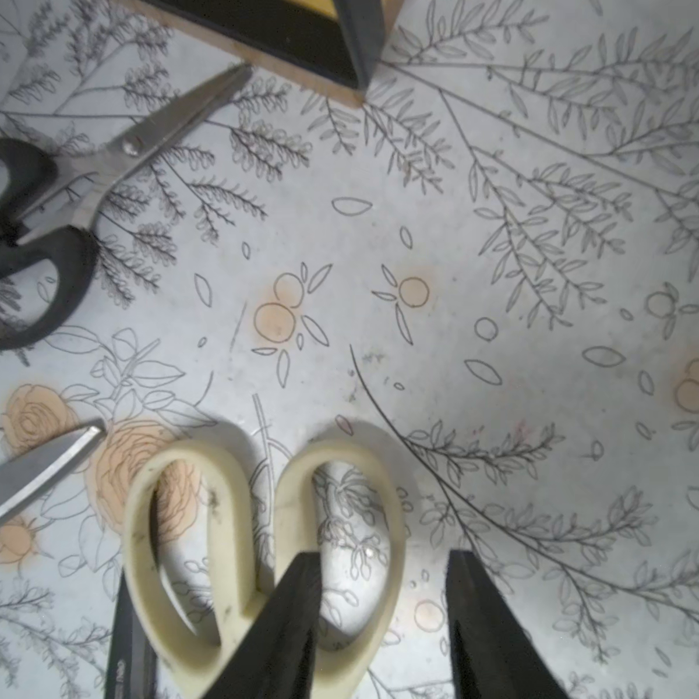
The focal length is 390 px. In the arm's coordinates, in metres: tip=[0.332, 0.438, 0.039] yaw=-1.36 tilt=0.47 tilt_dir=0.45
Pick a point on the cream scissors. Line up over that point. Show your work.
Cream scissors: at (140, 544)
Where the gripper would land: (393, 536)
Error right in the image ≈ -0.079 m
Error up in the image ≈ -0.008 m
Image right, in the arm's axes = (cos(yaw), sin(yaw)) = (cos(-1.36), sin(-1.36)) = (0.209, -0.978)
Image up, in the arm's axes = (-sin(yaw), cos(yaw)) = (0.978, 0.209)
Move = error right × image right + error up × image up = -0.079 × (0.209, -0.978) + (-0.008) × (0.978, 0.209) = (-0.024, 0.076) m
New position = tip + move = (0.332, 0.438) + (-0.024, 0.076) = (0.308, 0.514) m
Length of the move = √((-0.024)² + 0.076²) = 0.080 m
Lined up before the move (within 0.02 m)? 0.080 ≥ 0.02, so no
